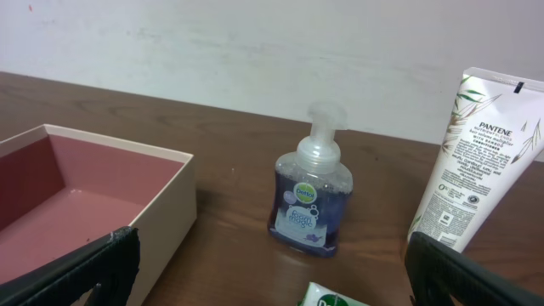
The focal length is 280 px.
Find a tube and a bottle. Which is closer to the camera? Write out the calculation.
Tube: pixel (491, 145), depth ≈ 22.3 cm
Bottle: pixel (314, 179), depth ≈ 25.7 cm
Compare the depths: 22.3 < 25.7
Answer: tube
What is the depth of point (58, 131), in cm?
31.6
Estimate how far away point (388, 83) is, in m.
0.54
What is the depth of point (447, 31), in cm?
47.8
